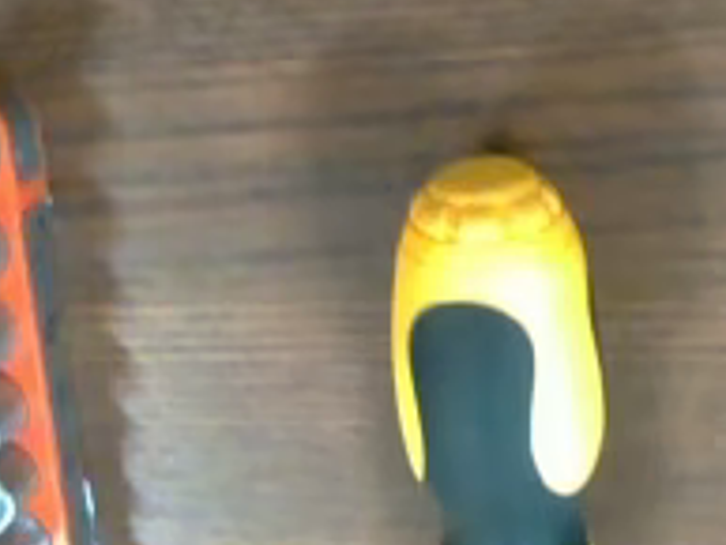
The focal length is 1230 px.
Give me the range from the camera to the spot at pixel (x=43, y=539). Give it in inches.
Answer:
Around 8.3 inches.
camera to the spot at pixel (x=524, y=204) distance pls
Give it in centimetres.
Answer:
Roughly 16.5 centimetres from the viewpoint.
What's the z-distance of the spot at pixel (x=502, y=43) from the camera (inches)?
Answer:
The depth is 7.1 inches.
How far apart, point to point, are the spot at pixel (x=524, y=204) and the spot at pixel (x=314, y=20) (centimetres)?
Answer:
approx 4.6 centimetres
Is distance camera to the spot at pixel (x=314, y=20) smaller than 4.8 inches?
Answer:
No
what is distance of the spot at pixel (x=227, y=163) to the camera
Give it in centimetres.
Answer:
19.7 centimetres from the camera.
